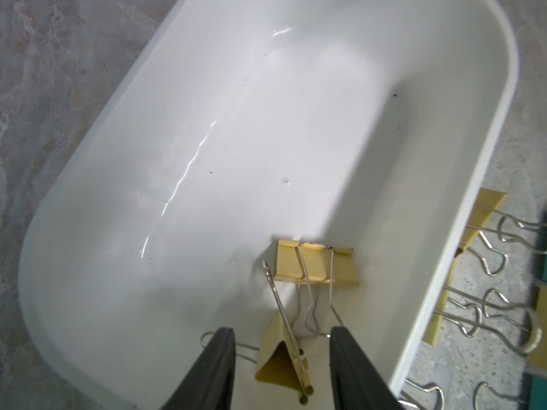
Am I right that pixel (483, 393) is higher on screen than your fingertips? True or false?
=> False.
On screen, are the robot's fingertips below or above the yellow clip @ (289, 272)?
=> Below.
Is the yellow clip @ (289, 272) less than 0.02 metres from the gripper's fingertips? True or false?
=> False.
